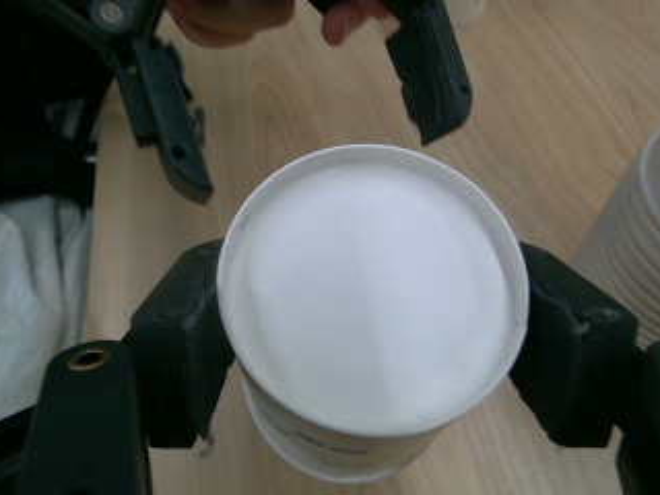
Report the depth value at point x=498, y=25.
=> I'd say 335 millimetres.
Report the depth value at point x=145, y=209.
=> I'd say 283 millimetres.
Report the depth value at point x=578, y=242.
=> I'd say 232 millimetres.
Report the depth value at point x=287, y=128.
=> I'd say 305 millimetres.
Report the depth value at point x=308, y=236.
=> I'd say 72 millimetres.
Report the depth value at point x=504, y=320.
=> I'd say 67 millimetres.
